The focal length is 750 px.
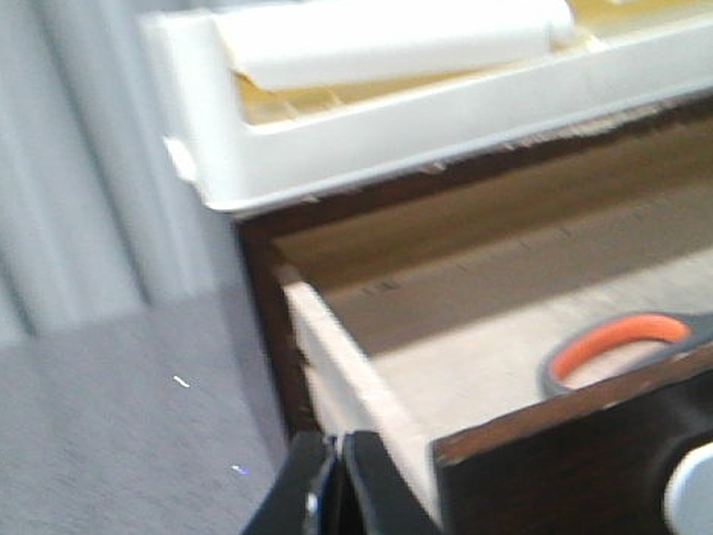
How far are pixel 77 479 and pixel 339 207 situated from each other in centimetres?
34.1

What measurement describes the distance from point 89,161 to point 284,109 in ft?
1.669

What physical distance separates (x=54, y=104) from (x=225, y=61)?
1.655 ft

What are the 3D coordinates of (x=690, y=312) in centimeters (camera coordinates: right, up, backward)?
(15.4, -2.1, -35.4)

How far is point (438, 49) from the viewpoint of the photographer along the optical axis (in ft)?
0.996

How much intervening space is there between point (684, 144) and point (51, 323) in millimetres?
629

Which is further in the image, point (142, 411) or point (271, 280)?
point (142, 411)

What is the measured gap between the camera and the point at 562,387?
0.306m

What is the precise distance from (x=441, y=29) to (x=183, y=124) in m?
0.116

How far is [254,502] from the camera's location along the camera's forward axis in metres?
0.467

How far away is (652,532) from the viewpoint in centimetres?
19.6

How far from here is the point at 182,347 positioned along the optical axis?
696 mm

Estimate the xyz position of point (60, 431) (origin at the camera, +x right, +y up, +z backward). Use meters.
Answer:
(-0.234, -0.130, -0.591)

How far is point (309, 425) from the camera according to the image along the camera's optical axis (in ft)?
1.053

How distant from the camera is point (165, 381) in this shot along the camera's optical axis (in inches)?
25.11

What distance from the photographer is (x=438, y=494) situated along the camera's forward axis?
0.173 metres

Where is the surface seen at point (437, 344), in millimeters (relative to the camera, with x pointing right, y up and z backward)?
(39, -37, -362)

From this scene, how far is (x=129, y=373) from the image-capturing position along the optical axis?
2.183ft

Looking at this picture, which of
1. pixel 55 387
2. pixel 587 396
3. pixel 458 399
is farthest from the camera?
pixel 55 387

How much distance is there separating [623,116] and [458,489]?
0.218 meters

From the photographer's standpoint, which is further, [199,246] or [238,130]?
[199,246]

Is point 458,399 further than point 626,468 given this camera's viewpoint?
Yes

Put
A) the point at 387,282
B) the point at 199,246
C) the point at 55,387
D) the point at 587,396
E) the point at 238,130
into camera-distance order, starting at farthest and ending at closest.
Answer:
the point at 199,246
the point at 55,387
the point at 387,282
the point at 238,130
the point at 587,396
